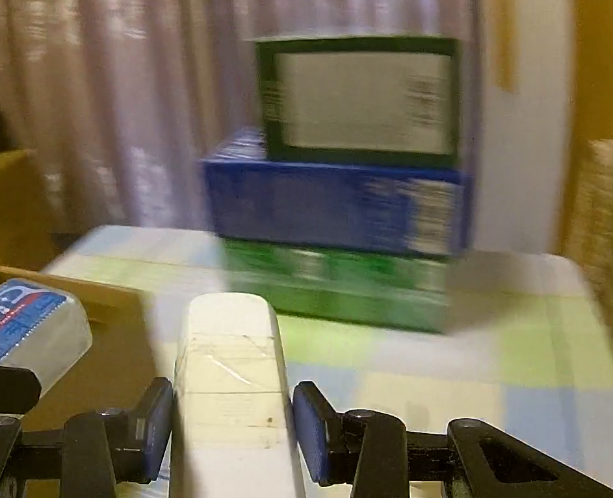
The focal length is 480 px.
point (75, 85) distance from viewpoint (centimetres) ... 159
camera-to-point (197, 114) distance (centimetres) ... 153
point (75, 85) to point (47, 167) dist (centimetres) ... 41
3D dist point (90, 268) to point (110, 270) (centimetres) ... 4
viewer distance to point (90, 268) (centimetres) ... 70
